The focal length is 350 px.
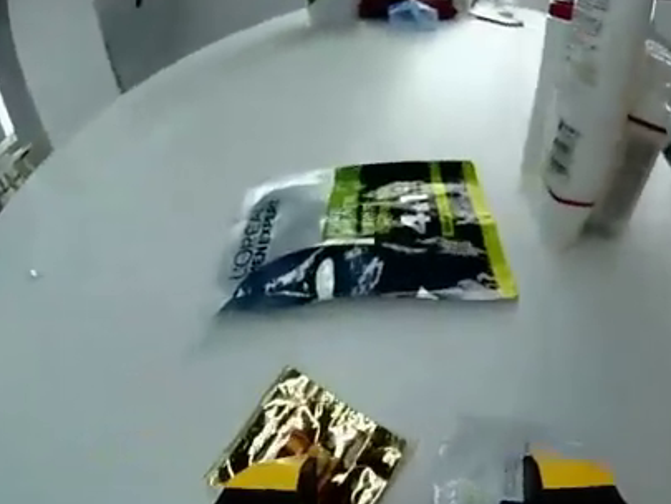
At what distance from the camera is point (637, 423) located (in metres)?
0.094

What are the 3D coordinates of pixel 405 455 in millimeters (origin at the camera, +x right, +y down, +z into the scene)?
(24, 75, 113)

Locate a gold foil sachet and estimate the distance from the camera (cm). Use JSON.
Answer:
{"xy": [312, 440], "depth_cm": 12.4}

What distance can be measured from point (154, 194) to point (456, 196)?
0.253 metres

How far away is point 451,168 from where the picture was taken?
226mm

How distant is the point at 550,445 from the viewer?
101 mm

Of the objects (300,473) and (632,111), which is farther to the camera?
(632,111)

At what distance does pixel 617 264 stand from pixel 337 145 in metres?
0.220

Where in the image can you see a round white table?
(93, 334)

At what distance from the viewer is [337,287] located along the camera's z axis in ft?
0.560

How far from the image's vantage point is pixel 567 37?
0.369 feet

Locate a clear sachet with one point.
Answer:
[484,496]

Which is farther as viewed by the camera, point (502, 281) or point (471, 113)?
point (471, 113)

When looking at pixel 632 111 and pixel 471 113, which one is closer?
pixel 632 111

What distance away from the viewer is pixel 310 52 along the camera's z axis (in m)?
0.560

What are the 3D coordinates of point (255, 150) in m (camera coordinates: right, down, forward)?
(-0.073, -0.091, 0.298)

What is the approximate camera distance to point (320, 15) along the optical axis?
2.514 feet

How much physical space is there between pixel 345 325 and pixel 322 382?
29 millimetres

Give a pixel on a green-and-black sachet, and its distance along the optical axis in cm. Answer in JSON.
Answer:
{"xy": [371, 232], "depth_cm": 19.2}

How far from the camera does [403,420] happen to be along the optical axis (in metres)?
0.123

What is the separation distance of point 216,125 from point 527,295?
14.23 inches
